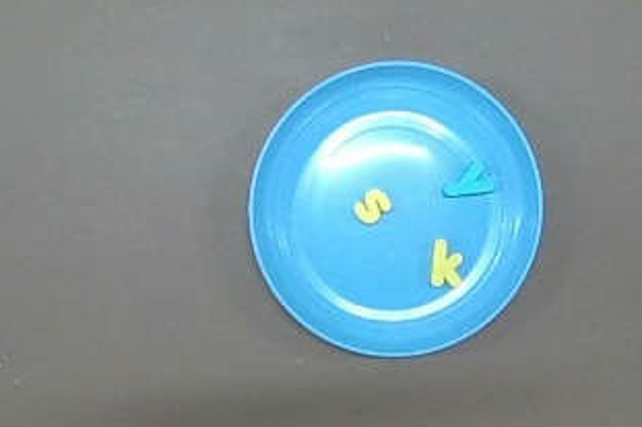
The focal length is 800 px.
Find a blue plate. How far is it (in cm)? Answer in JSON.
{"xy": [316, 254], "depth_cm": 55.5}
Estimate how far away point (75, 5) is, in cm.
54.4
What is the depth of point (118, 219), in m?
0.561
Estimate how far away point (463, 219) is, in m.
0.553
